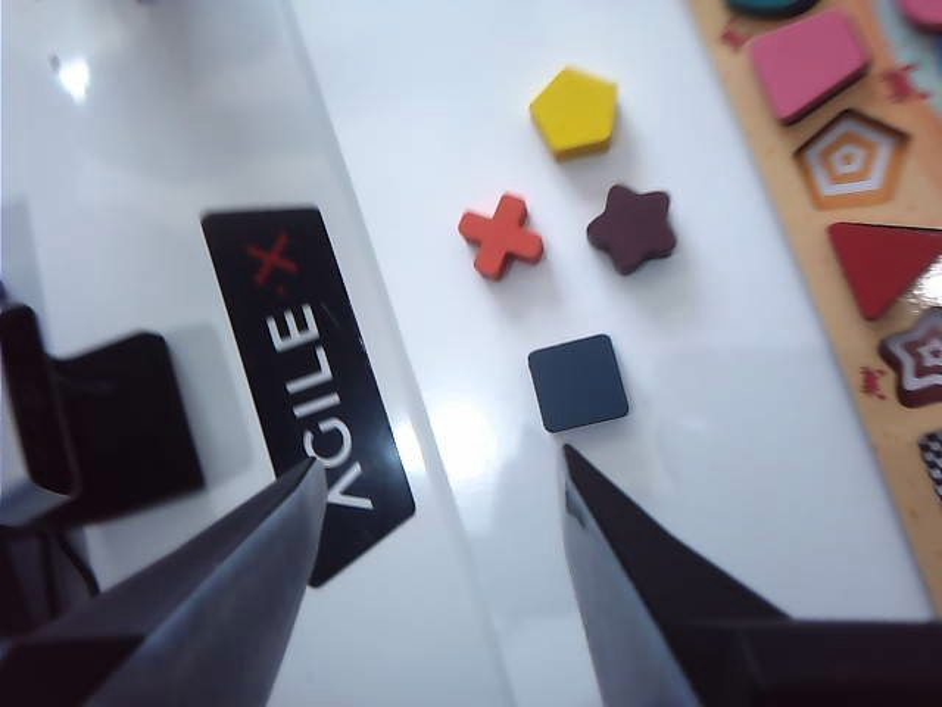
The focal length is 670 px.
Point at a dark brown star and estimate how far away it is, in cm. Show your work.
Position in the image: (633, 231)
Edges: (623, 186), (637, 268)
Apparent size = sqrt((637 - 623)**2 + (268 - 186)**2) = 83 px
Real size ~ 2.8 cm
Distance from the camera = focal length * real size / apparent size = 670 * 2.8 / 83 = 22.6 cm
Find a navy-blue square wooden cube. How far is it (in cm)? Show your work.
Position in the image: (577, 379)
Edges: (536, 394), (619, 373)
Apparent size = sqrt((619 - 536)**2 + (394 - 373)**2) = 86 px
Real size ~ 2.8 cm
Distance from the camera = focal length * real size / apparent size = 670 * 2.8 / 86 = 21.8 cm
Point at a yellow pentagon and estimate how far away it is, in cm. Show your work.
Position in the image: (574, 111)
Edges: (573, 68), (573, 155)
Apparent size = 155 - 68 = 87 px
Real size ~ 3.0 cm
Distance from the camera = focal length * real size / apparent size = 670 * 3.0 / 87 = 23.1 cm
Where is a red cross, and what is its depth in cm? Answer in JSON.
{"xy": [502, 236], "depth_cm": 23.0}
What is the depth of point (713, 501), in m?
0.229
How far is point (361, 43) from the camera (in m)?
0.261
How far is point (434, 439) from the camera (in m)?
0.249
